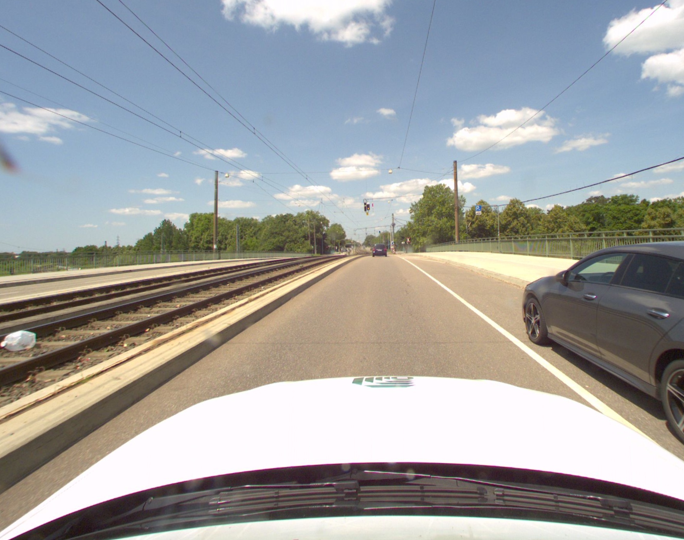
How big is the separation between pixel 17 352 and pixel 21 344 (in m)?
0.21

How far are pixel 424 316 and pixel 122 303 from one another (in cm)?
674

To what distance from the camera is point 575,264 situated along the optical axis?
4.25 meters

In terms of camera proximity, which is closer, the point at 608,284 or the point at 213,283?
the point at 608,284

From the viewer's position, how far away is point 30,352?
5.49 meters

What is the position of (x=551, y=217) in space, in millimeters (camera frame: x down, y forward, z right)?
(-10403, 71531, 42634)

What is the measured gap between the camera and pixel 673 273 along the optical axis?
2.75 m

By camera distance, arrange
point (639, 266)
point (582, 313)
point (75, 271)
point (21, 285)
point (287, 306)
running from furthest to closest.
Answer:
1. point (75, 271)
2. point (21, 285)
3. point (287, 306)
4. point (582, 313)
5. point (639, 266)

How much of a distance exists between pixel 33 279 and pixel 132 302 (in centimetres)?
1415

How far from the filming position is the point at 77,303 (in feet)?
29.9

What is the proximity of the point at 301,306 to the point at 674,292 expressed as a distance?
7077mm

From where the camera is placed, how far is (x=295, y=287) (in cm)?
1066

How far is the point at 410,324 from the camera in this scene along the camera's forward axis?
6.62 metres

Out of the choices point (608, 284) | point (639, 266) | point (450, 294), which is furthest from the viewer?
point (450, 294)

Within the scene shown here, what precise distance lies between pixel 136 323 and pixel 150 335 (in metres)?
0.29

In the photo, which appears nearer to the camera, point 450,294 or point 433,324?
point 433,324

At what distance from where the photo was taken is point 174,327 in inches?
251

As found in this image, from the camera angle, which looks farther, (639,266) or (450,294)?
(450,294)

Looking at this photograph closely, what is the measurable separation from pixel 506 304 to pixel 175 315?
6.65 meters

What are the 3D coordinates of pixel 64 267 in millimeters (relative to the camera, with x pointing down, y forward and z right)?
(-297, 26732, -18022)

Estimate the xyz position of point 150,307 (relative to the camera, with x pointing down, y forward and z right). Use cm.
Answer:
(78, 894, -420)

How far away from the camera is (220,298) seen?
9.12 metres

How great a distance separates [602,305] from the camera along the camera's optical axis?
3.52 m
